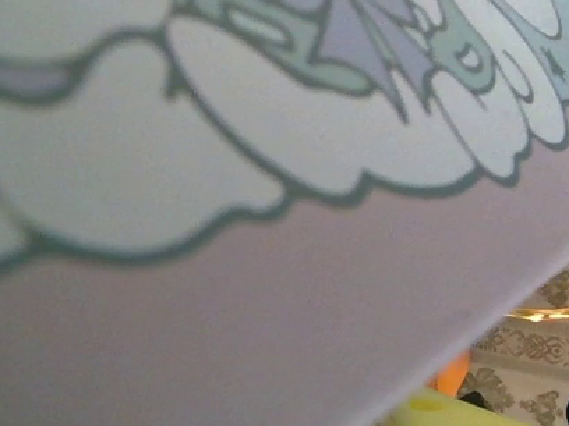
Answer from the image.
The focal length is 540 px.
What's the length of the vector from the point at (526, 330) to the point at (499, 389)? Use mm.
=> 79 millimetres
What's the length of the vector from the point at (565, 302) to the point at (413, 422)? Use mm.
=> 654 millimetres
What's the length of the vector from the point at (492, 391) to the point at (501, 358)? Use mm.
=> 42 millimetres
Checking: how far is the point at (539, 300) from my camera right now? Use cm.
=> 66.2 centimetres
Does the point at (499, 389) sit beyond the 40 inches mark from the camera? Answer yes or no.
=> no
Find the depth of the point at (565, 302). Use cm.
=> 64.7 centimetres
